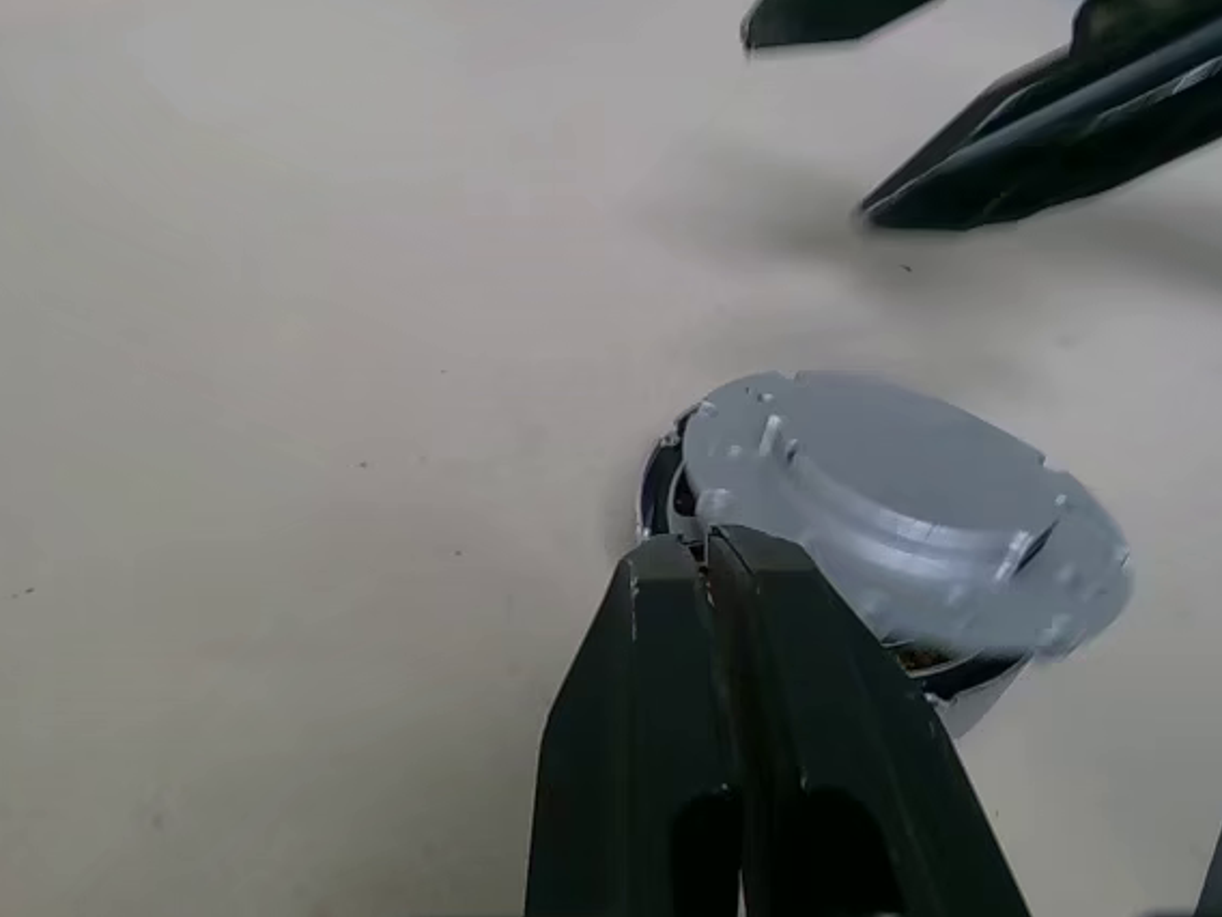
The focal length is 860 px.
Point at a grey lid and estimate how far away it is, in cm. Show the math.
Position in the image: (898, 506)
Endpoints: (718, 390), (1091, 638)
Size in pixels = sqrt((1091 - 718)^2 + (638 - 390)^2) = 448 px
True size ≈ 7.3 cm
Distance = focal length * true size / size in pixels = 860 * 7.3 / 448 = 14.0 cm
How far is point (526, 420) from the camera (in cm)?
20.9
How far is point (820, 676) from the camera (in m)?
0.07
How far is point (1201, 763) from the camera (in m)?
0.15
